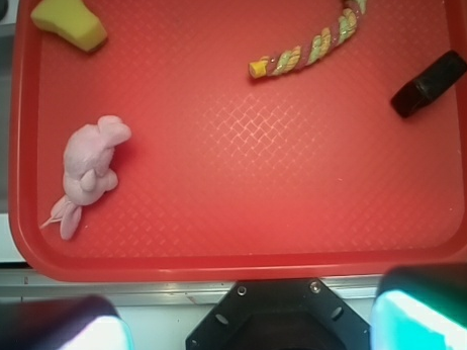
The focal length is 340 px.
**Edge to edge, how wide is the black box in cm?**
2.4 cm

**Please give distance of the black box at (431, 82) from the red tray at (252, 253). (Unit: cm)**
19.6 cm

**How long is the black box from one end to the other in cm?**
6.3 cm

